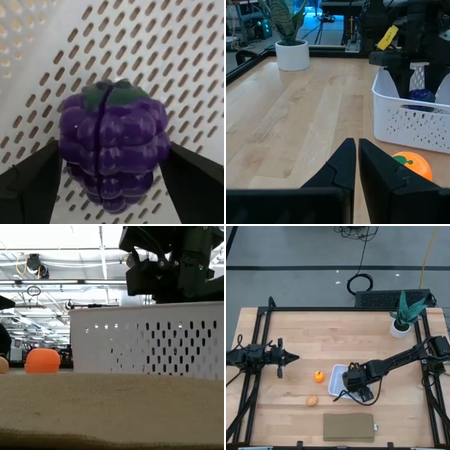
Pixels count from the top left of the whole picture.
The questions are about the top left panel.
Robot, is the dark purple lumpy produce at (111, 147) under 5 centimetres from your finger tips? yes
